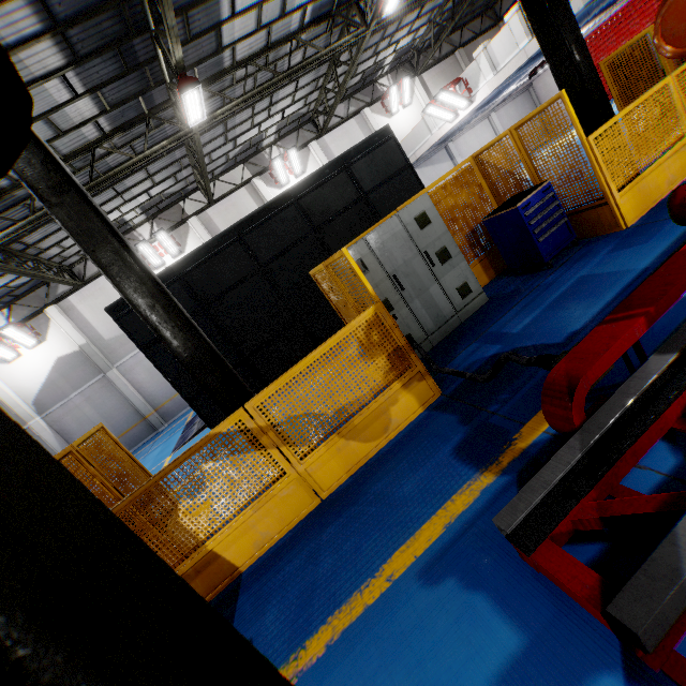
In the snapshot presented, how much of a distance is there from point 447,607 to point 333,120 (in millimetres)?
23318

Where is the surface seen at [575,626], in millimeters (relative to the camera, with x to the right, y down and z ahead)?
(1219, 1489, 1802)

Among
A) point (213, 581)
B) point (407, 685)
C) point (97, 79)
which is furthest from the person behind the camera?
point (97, 79)

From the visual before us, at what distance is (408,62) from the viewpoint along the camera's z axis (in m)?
21.2

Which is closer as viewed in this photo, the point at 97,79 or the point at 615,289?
the point at 615,289

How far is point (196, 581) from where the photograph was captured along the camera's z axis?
12.3 ft

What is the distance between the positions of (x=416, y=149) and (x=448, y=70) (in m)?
7.41

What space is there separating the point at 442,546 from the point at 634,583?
137 cm

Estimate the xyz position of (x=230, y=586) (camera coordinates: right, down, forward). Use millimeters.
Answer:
(-1237, 2694, 3789)

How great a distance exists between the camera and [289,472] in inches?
156

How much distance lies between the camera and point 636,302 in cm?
269

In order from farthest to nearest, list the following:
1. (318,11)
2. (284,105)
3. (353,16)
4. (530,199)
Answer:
(284,105), (353,16), (318,11), (530,199)

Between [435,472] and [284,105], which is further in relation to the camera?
[284,105]

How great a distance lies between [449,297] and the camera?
593cm

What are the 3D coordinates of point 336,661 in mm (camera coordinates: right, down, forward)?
(-49, 2232, 2400)

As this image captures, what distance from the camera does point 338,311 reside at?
6043 millimetres

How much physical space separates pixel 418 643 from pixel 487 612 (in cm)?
49

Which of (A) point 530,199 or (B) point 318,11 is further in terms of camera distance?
(B) point 318,11

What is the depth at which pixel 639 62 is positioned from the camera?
6984mm

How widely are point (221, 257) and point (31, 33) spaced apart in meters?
5.50

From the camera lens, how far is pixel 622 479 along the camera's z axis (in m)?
2.27

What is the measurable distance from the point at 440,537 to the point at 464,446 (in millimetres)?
973

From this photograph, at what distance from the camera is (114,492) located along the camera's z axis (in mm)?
4309
